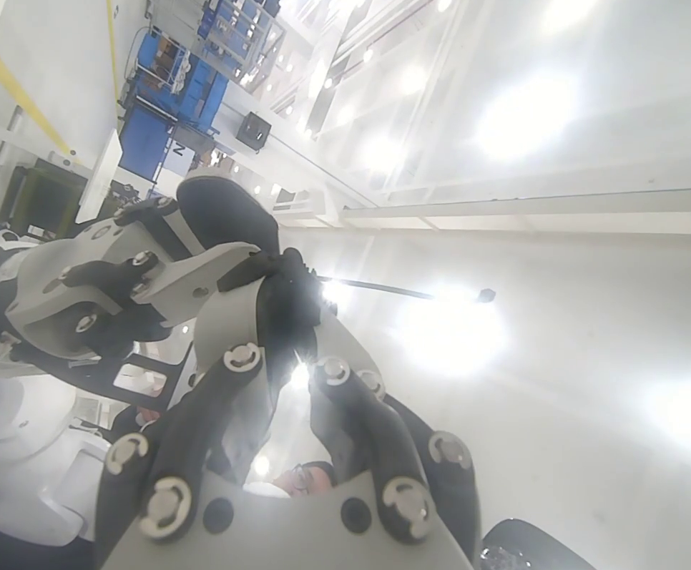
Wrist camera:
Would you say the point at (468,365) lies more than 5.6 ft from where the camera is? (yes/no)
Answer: Yes
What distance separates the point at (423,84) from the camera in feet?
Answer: 15.8
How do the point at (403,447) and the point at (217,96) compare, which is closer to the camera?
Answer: point at (403,447)
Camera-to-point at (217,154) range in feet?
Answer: 19.9
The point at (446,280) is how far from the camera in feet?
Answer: 12.5
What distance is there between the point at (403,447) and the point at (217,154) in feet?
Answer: 23.2
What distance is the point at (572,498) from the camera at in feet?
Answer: 8.2
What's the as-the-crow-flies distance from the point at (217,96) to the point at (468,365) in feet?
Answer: 17.3
